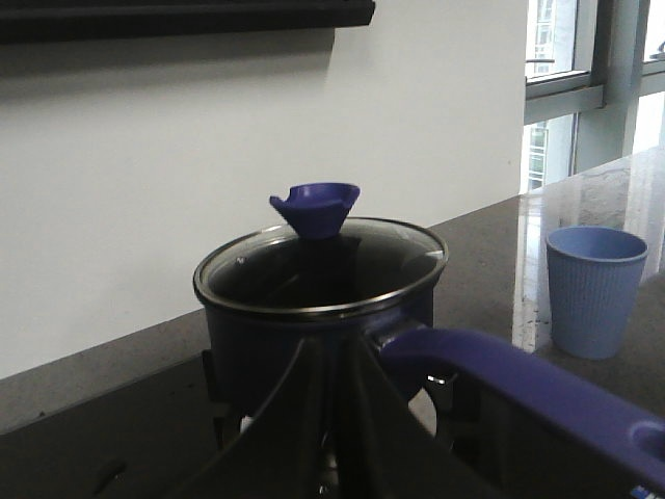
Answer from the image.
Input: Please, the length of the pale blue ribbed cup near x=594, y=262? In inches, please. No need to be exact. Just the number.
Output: 5
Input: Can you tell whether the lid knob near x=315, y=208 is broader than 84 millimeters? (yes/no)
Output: no
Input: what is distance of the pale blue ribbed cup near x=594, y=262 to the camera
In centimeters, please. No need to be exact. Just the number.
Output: 42
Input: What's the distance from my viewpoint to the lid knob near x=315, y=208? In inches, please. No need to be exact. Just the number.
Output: 12
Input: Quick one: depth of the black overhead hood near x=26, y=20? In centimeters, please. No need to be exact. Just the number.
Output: 37
